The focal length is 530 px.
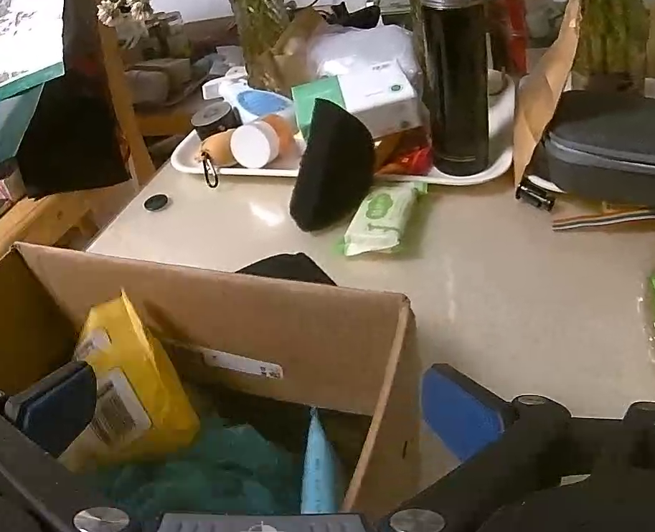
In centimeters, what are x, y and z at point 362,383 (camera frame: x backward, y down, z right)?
(-26.8, 5.9, 1.8)

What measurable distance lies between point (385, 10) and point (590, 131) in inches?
26.37

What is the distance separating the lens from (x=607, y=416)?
33.9 centimetres

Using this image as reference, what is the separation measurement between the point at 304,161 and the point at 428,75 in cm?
16.0

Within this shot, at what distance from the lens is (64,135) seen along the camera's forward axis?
0.788 meters

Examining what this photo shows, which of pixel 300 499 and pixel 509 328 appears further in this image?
pixel 509 328

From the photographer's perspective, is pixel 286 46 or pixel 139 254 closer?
pixel 139 254

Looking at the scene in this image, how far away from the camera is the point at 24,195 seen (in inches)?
30.45

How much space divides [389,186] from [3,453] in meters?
0.515

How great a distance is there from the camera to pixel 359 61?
649 mm

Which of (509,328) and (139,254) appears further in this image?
(139,254)

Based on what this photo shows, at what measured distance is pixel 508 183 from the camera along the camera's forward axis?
559 millimetres

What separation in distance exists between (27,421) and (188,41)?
1302 millimetres

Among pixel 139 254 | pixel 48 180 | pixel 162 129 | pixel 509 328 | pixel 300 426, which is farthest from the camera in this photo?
pixel 162 129

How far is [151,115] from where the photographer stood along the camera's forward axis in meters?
1.075

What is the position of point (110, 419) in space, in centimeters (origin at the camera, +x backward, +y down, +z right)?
(-24.4, 7.7, -10.5)

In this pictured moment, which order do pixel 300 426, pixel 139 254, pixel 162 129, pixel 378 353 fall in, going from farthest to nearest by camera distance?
pixel 162 129 → pixel 139 254 → pixel 300 426 → pixel 378 353

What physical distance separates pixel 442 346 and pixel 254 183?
32.5cm

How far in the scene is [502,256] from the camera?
0.481 m

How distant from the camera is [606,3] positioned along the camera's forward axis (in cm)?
53.1

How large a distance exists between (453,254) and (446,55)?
195mm

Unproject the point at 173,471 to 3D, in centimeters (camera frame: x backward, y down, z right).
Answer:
(-24.2, 10.1, -7.3)

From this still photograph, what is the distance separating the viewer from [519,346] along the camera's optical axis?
40.3 cm
